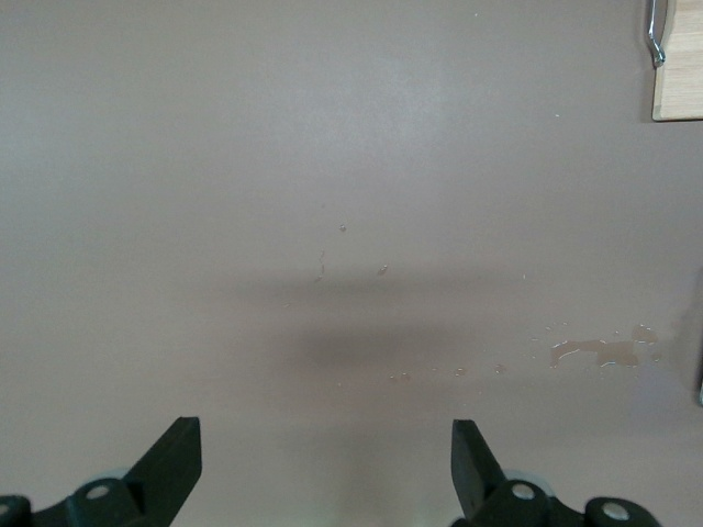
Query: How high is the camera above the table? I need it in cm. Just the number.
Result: 55.0
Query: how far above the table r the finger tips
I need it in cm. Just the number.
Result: 40.2
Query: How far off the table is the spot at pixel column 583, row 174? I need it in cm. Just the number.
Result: 0.0
